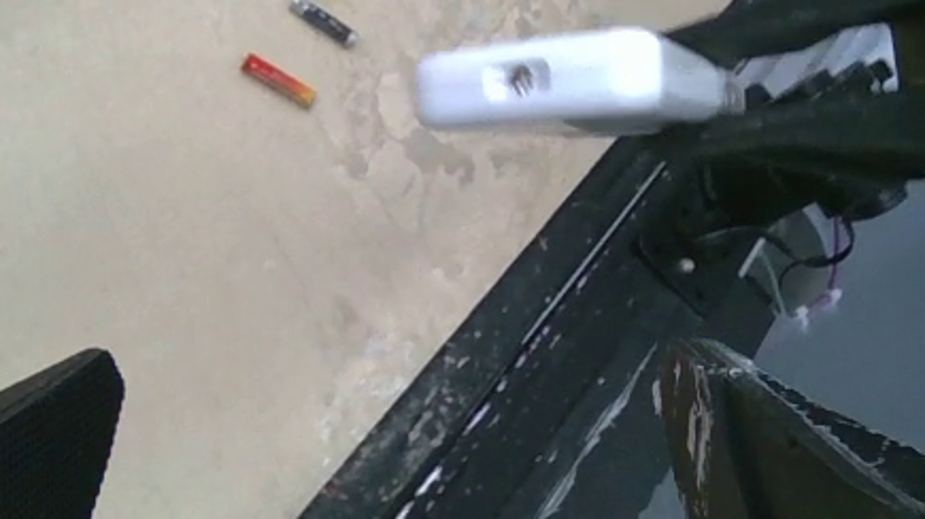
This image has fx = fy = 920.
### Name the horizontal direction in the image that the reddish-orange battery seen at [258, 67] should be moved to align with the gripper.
right

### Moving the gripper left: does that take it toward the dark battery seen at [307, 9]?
yep

